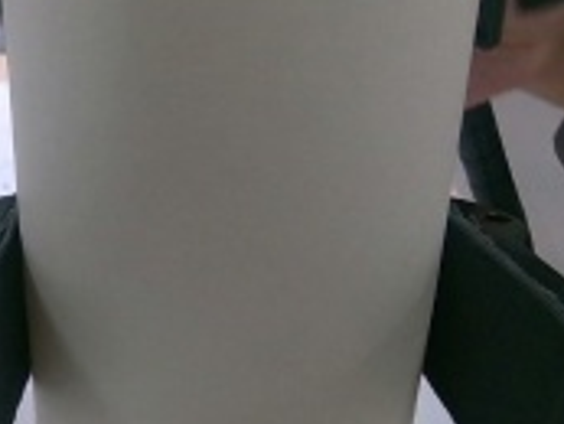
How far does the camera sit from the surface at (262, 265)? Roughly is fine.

The surface at (262, 265) sits 8 cm from the camera.

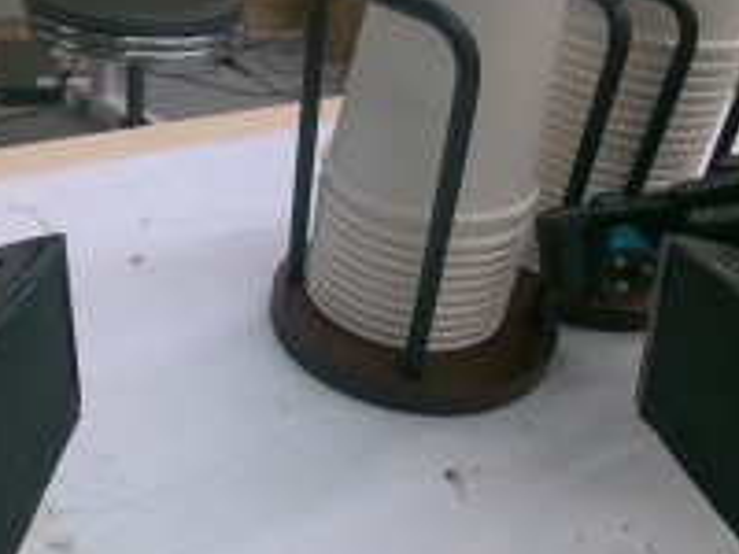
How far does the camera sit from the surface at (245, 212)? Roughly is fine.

The surface at (245, 212) sits 37 cm from the camera.

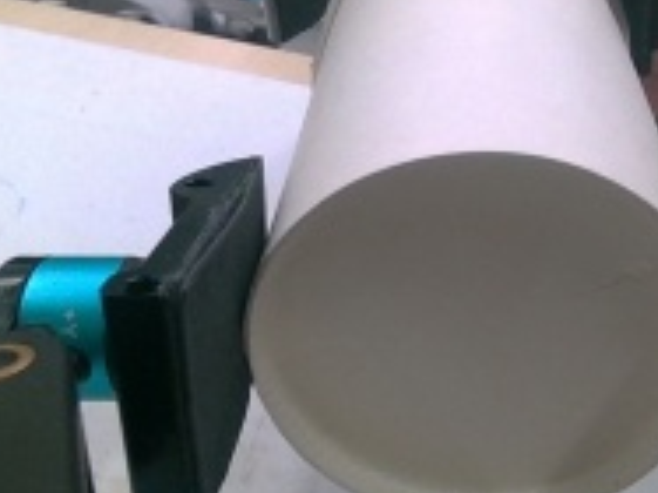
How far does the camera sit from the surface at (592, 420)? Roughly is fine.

The surface at (592, 420) sits 9 cm from the camera.

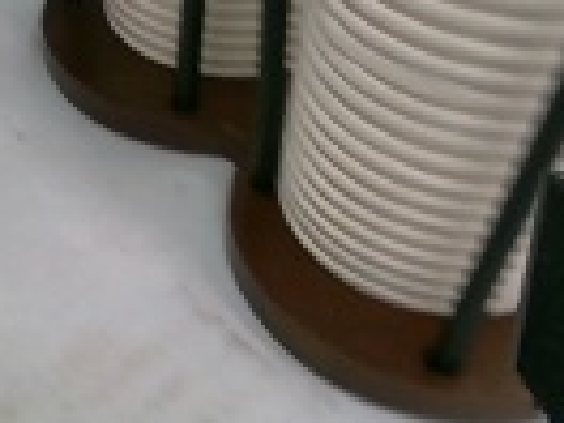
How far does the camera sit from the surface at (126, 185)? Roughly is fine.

The surface at (126, 185) sits 25 cm from the camera.

